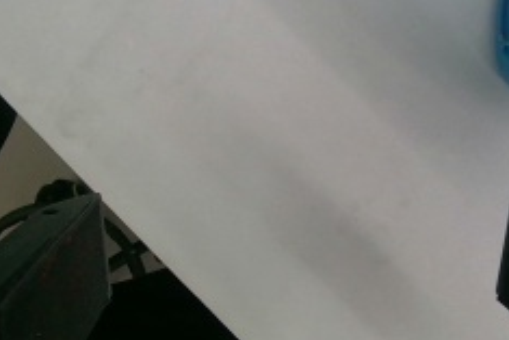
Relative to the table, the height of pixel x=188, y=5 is 0 mm.
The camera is 184 mm above the table.
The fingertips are 72 mm off the table.
